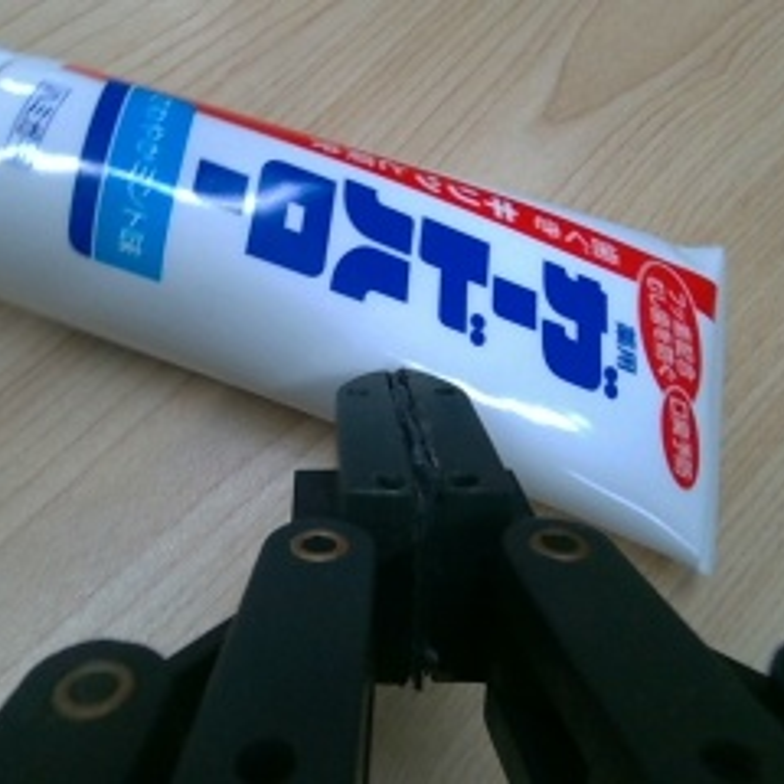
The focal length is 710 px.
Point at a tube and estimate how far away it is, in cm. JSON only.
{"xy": [282, 276], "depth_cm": 10.9}
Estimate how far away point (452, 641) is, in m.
0.078
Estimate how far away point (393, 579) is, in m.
0.076
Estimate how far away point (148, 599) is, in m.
0.117
